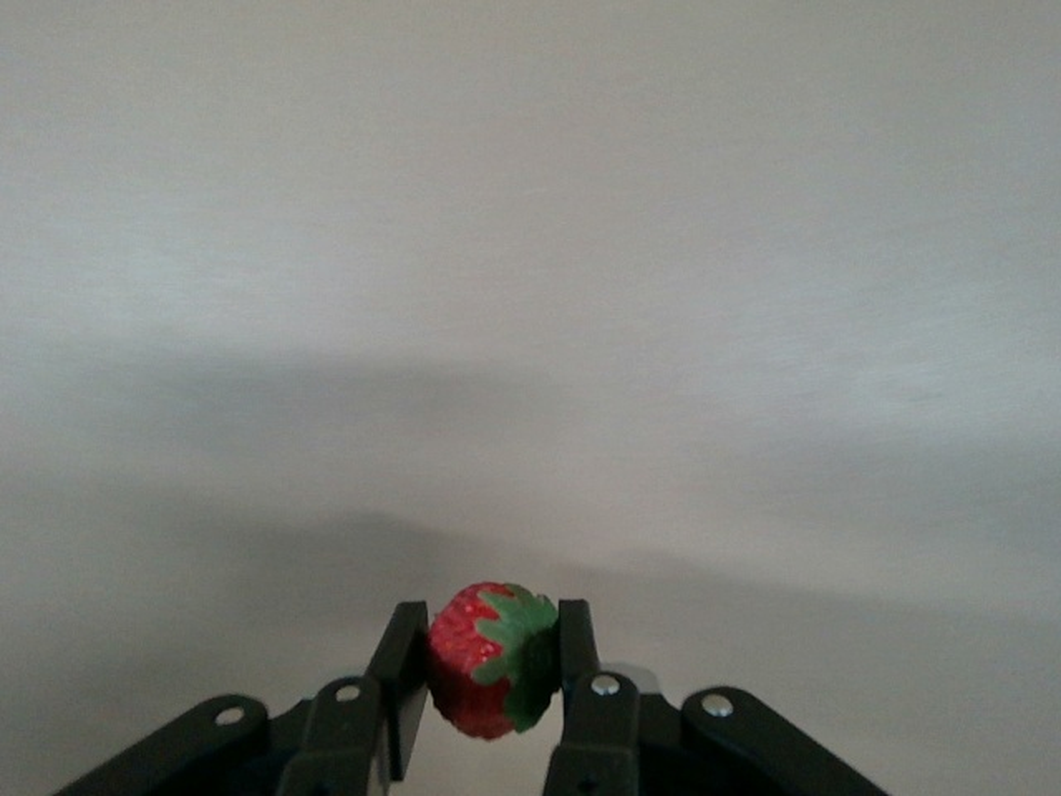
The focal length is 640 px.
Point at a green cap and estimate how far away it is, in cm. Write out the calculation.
Position in the image: (489, 665)
Edge pixels: (515, 584), (515, 725)
Apparent size = 725 - 584 = 141 px
Physical size ≈ 3.0 cm
Distance = focal length × physical size / apparent size = 640 × 3.0 / 141 = 13.6 cm
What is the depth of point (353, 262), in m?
0.23
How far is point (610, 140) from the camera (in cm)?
21.9
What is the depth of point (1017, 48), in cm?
20.9
